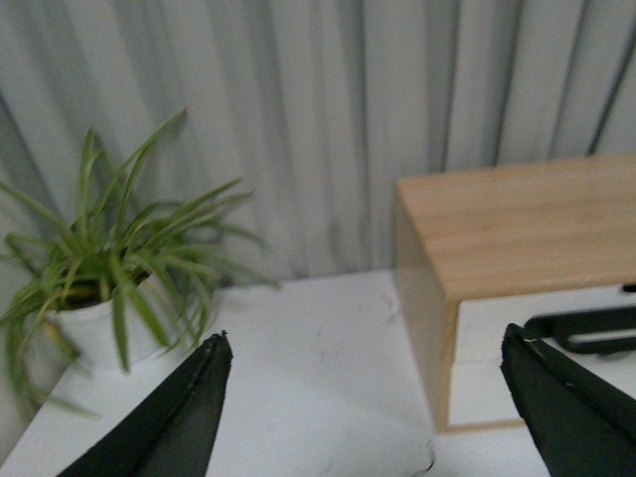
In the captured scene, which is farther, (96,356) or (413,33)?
(96,356)

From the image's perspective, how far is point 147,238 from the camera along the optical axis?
58.8 centimetres

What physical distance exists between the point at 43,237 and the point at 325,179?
1.415 feet

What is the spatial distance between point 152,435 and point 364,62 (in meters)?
0.545

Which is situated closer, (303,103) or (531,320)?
(531,320)

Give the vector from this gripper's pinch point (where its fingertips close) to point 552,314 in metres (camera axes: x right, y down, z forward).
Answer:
(0.196, 0.040, 0.243)

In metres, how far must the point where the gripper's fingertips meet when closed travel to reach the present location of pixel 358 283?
0.589

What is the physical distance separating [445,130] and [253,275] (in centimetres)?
39.0

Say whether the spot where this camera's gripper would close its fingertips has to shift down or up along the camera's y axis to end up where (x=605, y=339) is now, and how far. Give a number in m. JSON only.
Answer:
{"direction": "down", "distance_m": 0.060}

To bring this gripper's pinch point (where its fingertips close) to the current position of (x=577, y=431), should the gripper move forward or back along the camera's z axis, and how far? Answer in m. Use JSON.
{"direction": "back", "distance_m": 0.027}

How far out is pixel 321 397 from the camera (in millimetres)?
501

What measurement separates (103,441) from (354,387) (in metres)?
0.476

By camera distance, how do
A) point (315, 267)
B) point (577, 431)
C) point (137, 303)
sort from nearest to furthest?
point (577, 431) → point (137, 303) → point (315, 267)

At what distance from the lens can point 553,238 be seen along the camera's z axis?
0.380 meters

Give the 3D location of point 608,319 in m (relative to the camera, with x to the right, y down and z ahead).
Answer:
(0.251, 0.065, 0.339)

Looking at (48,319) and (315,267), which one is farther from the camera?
(315,267)

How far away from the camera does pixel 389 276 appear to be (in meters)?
0.692

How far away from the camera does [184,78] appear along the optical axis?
517 mm

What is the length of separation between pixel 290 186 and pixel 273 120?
0.103 meters

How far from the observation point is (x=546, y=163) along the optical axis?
1.753 feet

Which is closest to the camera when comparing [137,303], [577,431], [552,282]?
[577,431]

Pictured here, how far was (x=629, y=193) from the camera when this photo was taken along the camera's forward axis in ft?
1.439

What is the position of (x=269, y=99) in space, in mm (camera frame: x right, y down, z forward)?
(-67, -202, 555)

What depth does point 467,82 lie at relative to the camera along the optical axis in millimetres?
526

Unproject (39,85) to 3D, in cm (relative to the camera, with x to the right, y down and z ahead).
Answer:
(-36.6, -20.8, 51.6)

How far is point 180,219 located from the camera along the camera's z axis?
0.591m

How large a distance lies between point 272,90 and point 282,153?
0.294 feet
